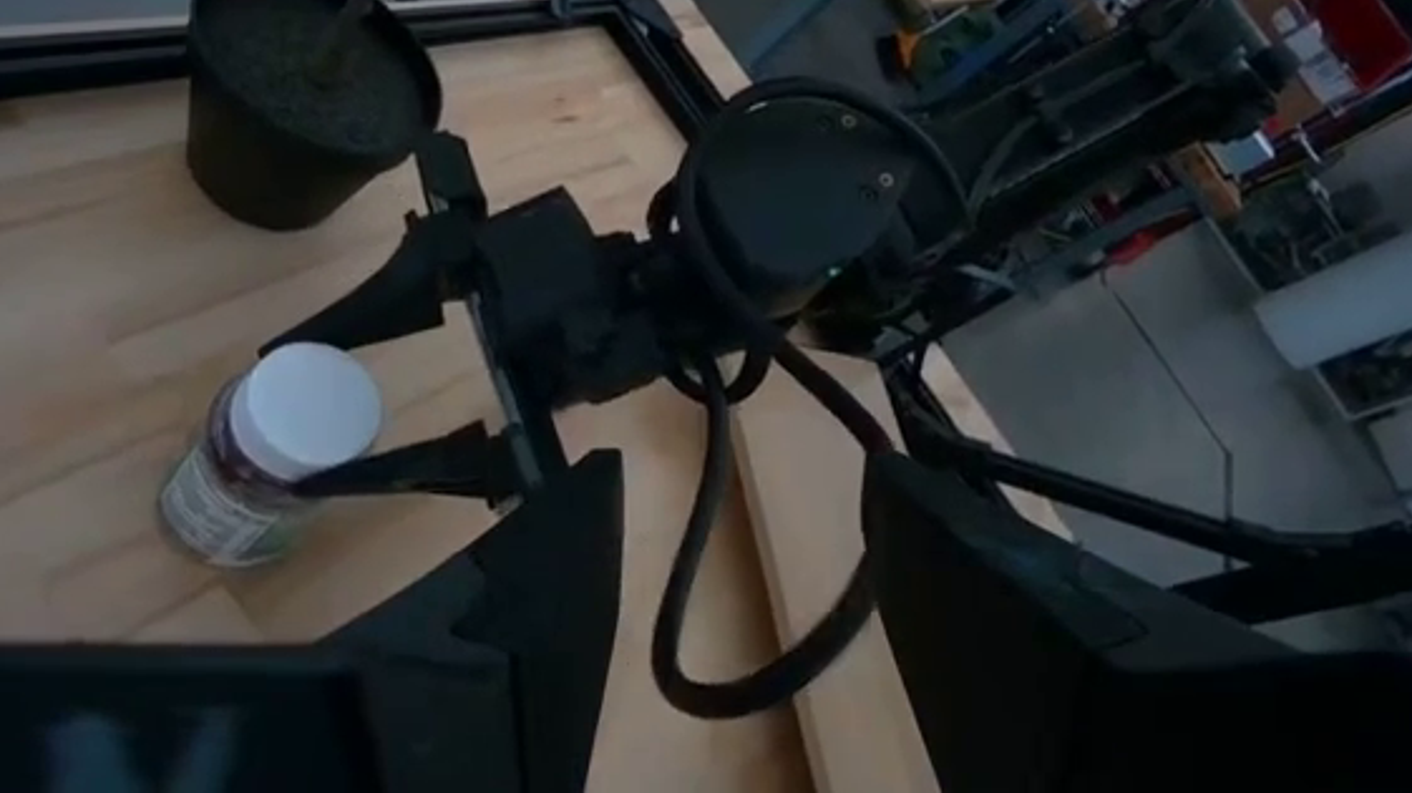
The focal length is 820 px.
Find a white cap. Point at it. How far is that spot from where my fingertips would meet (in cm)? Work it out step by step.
Where the fingertips would meet: at (750, 490), depth: about 11.0 cm
White cap: at (303, 411), depth: about 29.0 cm
Ahead = object depth - fingertip depth = 29.0 - 11.0 = 18.0 cm
Right of the fingertips: about -14.3 cm
Down from the fingertips: about 0.4 cm
Straight-line distance = sqrt(ahead^2 + right^2 + down^2) = sqrt(18.0^2 + (-14.3)^2 + 0.4^2) = 23.0 cm
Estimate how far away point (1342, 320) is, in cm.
460.7
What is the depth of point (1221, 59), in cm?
37.5
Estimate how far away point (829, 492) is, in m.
0.589
